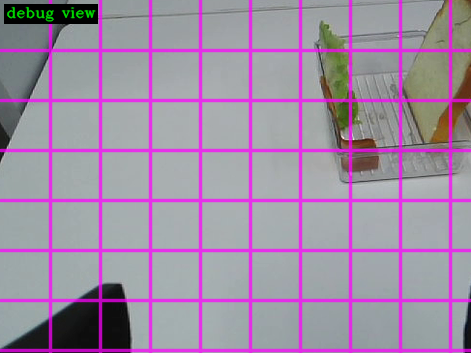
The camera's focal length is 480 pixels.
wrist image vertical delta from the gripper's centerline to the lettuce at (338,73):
0.01 metres up.
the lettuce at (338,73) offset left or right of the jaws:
0.05 metres to the right.
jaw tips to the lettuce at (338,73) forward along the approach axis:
0.38 metres.
